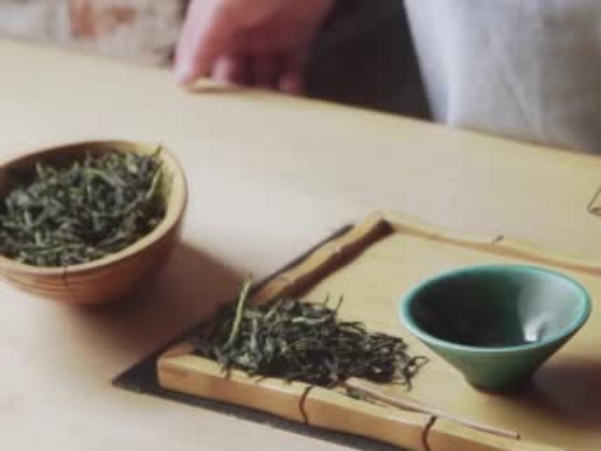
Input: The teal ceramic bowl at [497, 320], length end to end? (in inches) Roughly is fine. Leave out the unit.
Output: 3
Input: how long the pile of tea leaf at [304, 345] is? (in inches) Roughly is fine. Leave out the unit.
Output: 3
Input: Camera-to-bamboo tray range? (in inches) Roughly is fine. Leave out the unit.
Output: 32
